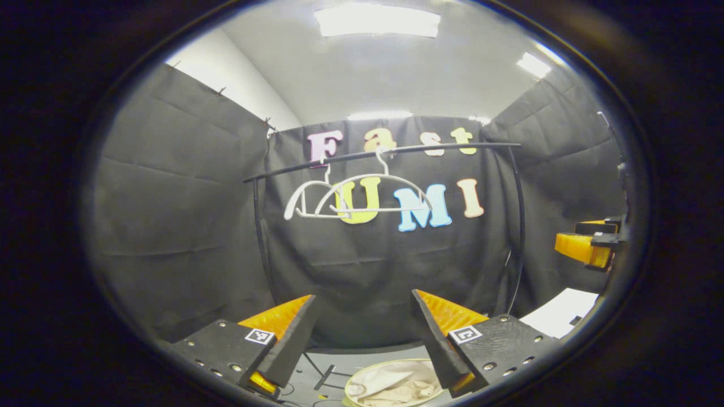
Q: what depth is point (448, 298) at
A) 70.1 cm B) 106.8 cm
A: A
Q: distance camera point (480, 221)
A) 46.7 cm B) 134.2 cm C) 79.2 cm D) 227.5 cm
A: C
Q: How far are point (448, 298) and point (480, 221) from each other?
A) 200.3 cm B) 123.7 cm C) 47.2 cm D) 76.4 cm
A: C
